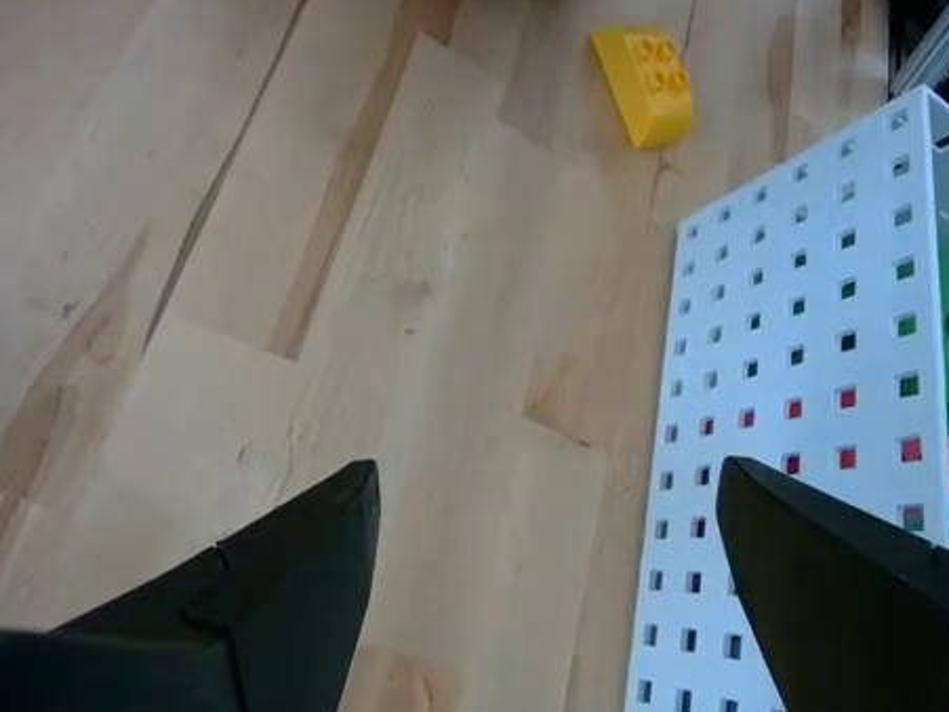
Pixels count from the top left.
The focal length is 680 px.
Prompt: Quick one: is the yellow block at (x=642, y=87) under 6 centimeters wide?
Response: Yes

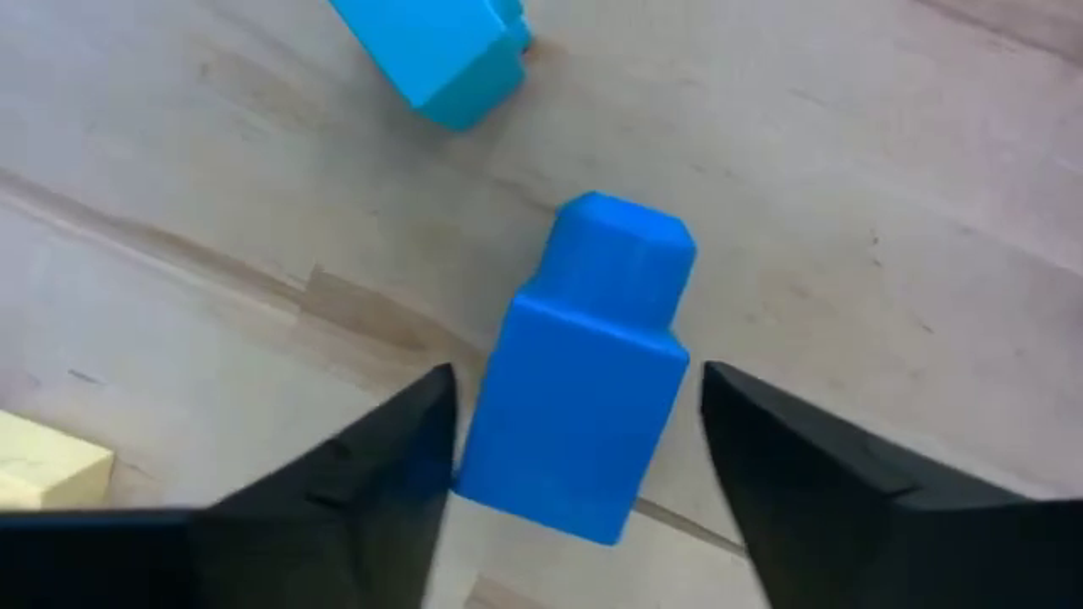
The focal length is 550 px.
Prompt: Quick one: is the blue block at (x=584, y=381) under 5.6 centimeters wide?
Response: Yes

